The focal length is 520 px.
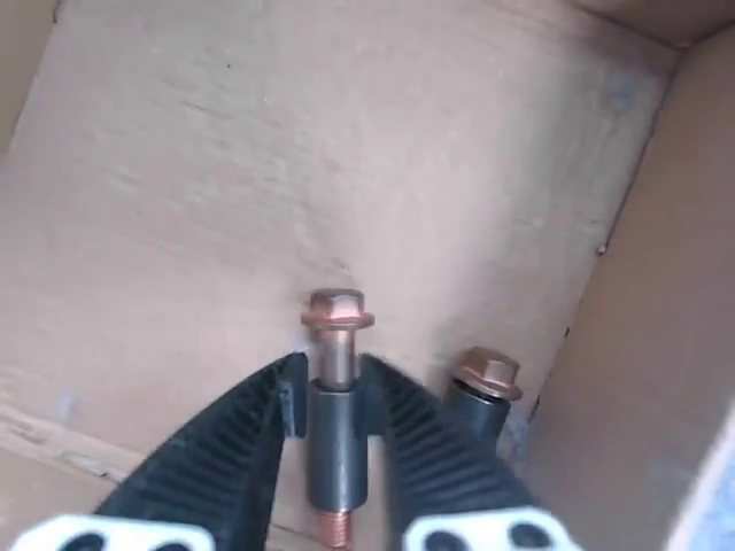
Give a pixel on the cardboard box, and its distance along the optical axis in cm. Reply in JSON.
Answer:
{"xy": [345, 172], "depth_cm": 15.8}

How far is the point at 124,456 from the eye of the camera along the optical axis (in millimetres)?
161

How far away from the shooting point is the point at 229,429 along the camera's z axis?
9.9cm

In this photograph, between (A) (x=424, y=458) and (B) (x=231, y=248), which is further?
(B) (x=231, y=248)

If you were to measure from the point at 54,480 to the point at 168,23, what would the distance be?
0.460 ft

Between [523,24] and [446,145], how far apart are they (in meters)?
0.042

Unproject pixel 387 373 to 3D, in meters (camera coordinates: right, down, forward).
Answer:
(0.006, 0.024, 0.119)

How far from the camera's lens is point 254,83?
0.510 feet

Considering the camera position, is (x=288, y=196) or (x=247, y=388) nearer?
(x=247, y=388)

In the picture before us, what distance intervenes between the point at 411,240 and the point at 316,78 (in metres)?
0.056

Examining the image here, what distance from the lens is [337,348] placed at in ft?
0.439

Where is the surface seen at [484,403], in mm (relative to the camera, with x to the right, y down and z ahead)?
(34, 37, 142)

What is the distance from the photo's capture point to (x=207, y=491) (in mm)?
84

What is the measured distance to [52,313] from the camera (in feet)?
0.521

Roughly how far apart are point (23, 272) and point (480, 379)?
5.45 inches

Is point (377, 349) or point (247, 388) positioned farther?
point (377, 349)

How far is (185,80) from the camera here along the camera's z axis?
0.155 metres

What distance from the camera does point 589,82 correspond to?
0.513ft
